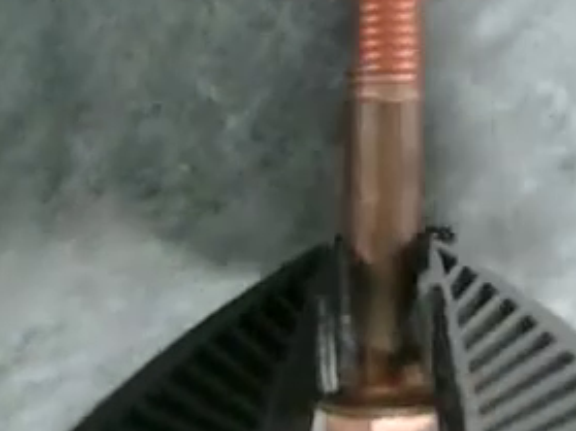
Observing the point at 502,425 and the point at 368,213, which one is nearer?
the point at 502,425

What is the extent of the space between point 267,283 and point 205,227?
0.013 m

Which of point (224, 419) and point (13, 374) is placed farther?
point (13, 374)

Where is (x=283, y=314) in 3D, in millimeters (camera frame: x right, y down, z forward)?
(0, 11, 111)

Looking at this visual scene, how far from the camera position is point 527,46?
116 millimetres

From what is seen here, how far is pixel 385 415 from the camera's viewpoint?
0.111m

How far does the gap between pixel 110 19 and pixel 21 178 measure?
0.073 ft

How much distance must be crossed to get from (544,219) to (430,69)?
25mm

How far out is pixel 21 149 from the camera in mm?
118

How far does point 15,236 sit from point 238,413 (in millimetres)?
39

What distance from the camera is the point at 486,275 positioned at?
10.8 centimetres

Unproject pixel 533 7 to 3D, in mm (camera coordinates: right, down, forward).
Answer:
(31, -27, 115)

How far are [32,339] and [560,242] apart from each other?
0.068 m

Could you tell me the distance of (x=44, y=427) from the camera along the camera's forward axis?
0.125 meters

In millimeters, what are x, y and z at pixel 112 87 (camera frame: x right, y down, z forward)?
(-21, -16, 116)

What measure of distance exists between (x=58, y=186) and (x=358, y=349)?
42mm

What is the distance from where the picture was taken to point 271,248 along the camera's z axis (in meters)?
0.121

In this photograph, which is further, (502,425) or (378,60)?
(378,60)

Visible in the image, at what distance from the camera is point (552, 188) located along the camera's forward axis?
0.120 metres

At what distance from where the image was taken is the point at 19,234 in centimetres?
12.0

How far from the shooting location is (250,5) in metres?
0.115
